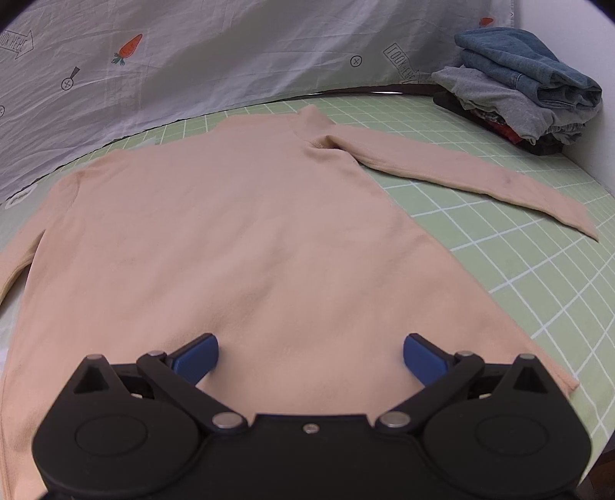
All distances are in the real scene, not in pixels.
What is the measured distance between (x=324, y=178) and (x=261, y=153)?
3.57 inches

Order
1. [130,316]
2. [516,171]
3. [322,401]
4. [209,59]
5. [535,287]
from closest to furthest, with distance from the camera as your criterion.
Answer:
1. [322,401]
2. [130,316]
3. [535,287]
4. [516,171]
5. [209,59]

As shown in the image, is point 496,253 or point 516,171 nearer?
point 496,253

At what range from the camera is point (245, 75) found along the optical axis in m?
0.453

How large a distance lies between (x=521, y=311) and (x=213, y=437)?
0.694ft

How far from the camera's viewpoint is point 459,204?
257mm

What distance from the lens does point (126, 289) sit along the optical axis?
0.175 meters

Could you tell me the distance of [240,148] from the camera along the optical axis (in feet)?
1.066

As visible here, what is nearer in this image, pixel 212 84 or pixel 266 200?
pixel 266 200

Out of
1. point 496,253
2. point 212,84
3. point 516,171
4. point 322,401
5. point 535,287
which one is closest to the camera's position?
point 322,401

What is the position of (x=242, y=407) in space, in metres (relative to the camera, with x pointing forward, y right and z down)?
(0.126, -0.035, 0.069)

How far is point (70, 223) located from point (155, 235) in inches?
6.00

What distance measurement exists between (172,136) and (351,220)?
0.355m

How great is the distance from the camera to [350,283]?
0.598 ft

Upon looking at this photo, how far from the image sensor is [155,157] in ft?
1.088

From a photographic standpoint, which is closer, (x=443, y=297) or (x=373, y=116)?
(x=443, y=297)

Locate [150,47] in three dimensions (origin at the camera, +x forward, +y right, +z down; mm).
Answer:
(348, -304, -406)

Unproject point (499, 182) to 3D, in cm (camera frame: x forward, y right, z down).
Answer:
(28.6, 22.5, -10.3)

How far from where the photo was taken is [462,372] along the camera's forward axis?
74 mm

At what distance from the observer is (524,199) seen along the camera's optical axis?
26.2 centimetres

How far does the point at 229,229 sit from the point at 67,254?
0.178 m

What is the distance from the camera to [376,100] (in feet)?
1.716

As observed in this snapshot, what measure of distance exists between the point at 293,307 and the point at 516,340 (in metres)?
0.149
